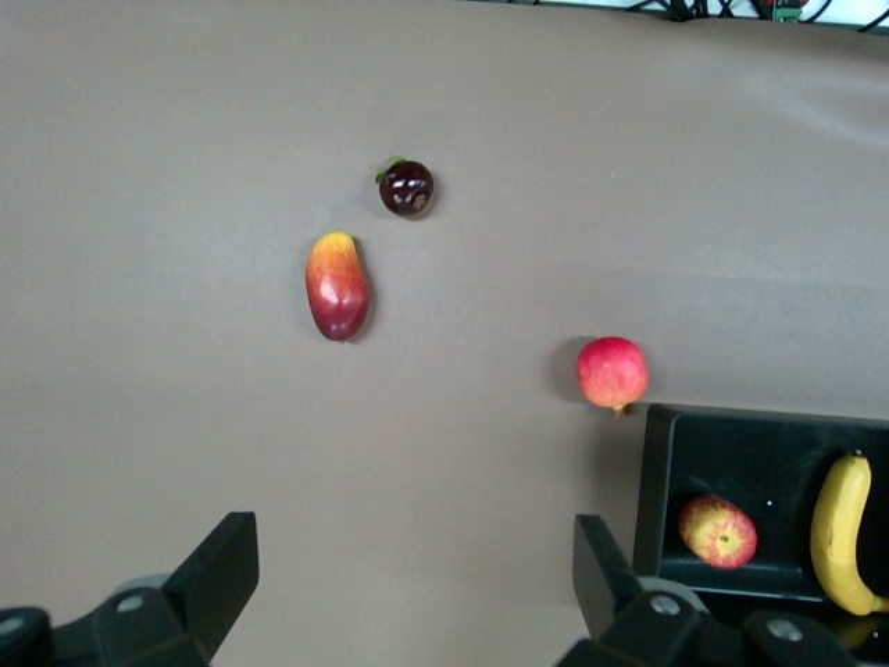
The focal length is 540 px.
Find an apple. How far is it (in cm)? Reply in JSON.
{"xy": [717, 531], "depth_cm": 56.6}
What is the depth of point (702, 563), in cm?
63.6
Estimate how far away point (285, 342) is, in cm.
64.9
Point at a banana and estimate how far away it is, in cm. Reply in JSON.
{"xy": [841, 503], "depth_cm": 58.4}
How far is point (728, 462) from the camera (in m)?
0.627
